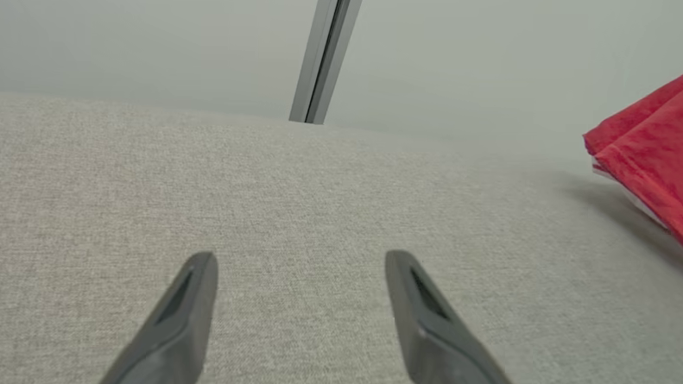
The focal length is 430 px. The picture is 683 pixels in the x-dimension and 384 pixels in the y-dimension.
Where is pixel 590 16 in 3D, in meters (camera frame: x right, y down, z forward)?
(0.422, -0.298, 0.757)

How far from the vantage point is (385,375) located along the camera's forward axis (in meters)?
0.168

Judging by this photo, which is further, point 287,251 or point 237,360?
point 287,251

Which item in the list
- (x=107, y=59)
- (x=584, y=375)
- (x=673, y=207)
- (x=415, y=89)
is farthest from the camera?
(x=415, y=89)

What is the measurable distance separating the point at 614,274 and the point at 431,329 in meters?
0.273

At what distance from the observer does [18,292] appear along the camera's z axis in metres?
0.147

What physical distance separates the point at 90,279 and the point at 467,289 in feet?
0.588

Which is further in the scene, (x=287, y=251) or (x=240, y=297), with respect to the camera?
(x=287, y=251)

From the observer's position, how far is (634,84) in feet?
2.899

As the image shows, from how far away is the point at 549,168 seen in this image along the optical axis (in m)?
0.470

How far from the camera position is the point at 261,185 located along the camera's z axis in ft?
0.850

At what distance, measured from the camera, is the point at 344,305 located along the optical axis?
192 millimetres

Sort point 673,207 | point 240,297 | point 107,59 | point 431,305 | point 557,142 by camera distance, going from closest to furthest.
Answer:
point 431,305, point 240,297, point 673,207, point 107,59, point 557,142

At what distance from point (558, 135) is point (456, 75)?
0.308 m

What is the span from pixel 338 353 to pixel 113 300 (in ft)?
0.295

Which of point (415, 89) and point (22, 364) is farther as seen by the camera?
point (415, 89)

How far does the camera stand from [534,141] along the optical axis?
2.943ft

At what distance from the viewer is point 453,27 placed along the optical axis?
0.691 meters

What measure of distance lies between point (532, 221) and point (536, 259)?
0.183 feet

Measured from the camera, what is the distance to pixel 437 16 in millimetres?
674

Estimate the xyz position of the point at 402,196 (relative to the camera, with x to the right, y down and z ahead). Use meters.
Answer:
(0.041, 0.003, 0.297)

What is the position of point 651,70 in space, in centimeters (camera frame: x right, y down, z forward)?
(60.5, -23.8, 87.2)

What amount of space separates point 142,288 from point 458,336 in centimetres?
13.5
